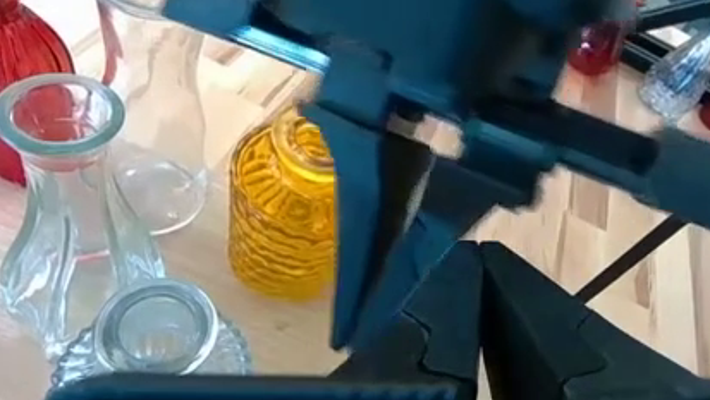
The camera is separated from the surface at (219, 227) by 33.4 centimeters.
Looking through the camera, the surface at (253, 121) is about 44.7 centimeters away.
The surface at (468, 19) is at a depth of 9.9 centimeters.
The z-distance from the camera to the surface at (317, 117) is 15.9 centimeters.
The range from the camera to the surface at (19, 339) is 27.2 centimeters.
The surface at (284, 280) sits deeper in the scene than the surface at (478, 184), by 15.2 centimeters.
The surface at (219, 227) and the surface at (19, 339) sit about 10.5 centimeters from each other.
A string stretched from the surface at (253, 121) to the surface at (284, 280) would measure 18.8 centimeters.
